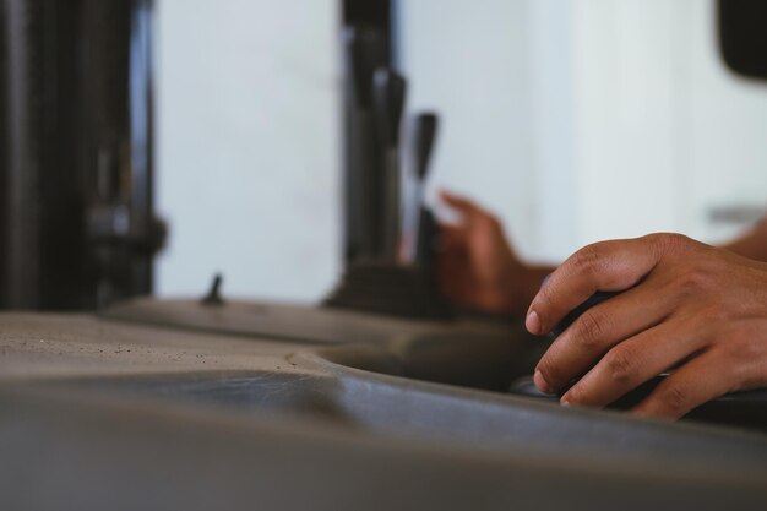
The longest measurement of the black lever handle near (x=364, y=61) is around 0.078 m.
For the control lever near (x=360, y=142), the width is 0.030 m.
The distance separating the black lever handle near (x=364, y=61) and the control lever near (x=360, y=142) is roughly 0.111 m.
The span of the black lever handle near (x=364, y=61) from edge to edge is 0.035 m.
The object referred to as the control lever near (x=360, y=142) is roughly 0.237 m long.
